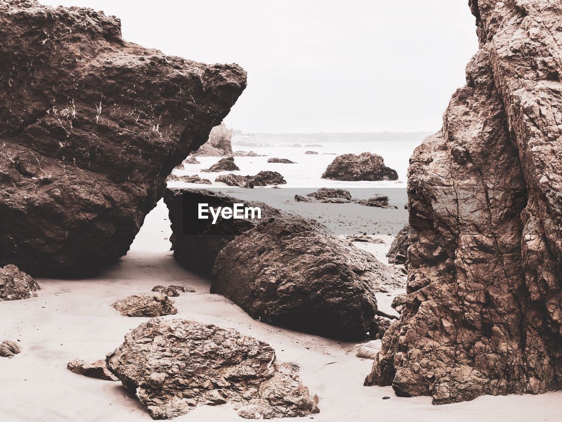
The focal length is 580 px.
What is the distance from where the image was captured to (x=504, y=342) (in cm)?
353

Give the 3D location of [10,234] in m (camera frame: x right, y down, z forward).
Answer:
(-3.04, 0.26, 6.49)

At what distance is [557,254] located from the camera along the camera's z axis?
315cm

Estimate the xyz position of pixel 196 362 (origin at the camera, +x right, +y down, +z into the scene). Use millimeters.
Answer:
(-536, 955, 3648)

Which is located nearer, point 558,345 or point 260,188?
point 558,345

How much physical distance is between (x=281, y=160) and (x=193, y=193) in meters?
24.1

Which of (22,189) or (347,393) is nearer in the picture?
(347,393)

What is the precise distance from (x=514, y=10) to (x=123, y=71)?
454 cm

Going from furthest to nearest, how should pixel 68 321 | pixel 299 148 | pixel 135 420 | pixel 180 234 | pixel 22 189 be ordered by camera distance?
pixel 299 148 → pixel 180 234 → pixel 22 189 → pixel 68 321 → pixel 135 420

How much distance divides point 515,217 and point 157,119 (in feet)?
15.4

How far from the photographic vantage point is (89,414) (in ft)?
10.8

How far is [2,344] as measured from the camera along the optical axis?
422 cm

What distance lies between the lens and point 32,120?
6703 millimetres

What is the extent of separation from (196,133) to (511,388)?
515 centimetres

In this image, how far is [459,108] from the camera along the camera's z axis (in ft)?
13.3

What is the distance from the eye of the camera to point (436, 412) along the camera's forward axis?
3.31m

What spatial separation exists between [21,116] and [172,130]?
1.73 m

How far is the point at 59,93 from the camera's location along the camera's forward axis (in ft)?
22.0

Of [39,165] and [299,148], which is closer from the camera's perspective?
[39,165]

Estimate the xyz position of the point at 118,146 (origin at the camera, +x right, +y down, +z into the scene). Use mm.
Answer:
(-1929, -768, 6828)

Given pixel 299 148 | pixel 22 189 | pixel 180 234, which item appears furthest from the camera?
pixel 299 148

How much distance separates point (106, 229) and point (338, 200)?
928cm

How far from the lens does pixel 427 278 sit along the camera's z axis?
3.96m
